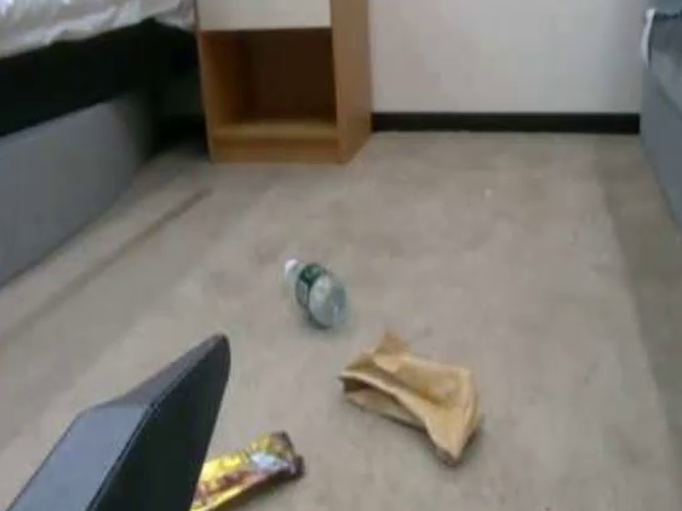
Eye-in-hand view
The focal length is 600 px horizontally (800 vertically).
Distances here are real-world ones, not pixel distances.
* **point-to-point distance point 218,141–point 142,320:** 82 cm.
* **farther one between point 394,428 and point 276,85:** Point 276,85.
* **Euclidean distance point 394,428 to point 489,188:** 79 cm.
* **line length point 171,16 to point 276,85:** 40 cm.
* **point 171,16 distance from lens:** 160 cm.
* **relative depth point 489,188 wrt point 549,505:** 81 cm.
